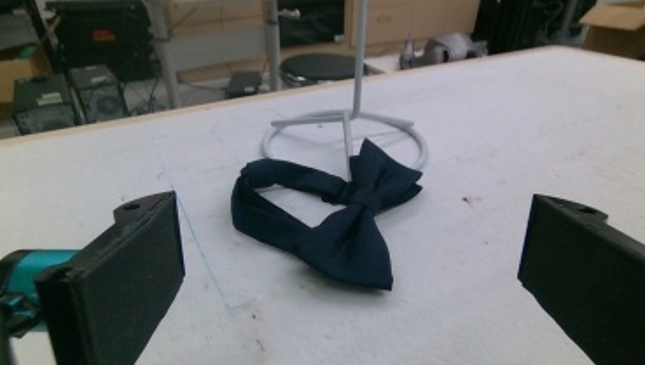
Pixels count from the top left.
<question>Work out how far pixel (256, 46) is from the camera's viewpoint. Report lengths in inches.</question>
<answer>~75.8 in</answer>
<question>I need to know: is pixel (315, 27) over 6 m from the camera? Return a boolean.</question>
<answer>False</answer>
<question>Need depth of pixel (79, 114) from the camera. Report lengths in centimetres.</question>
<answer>~136.9 cm</answer>
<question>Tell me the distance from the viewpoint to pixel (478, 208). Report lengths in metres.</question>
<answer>~0.252 m</answer>
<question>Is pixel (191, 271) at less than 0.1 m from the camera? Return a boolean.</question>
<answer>False</answer>
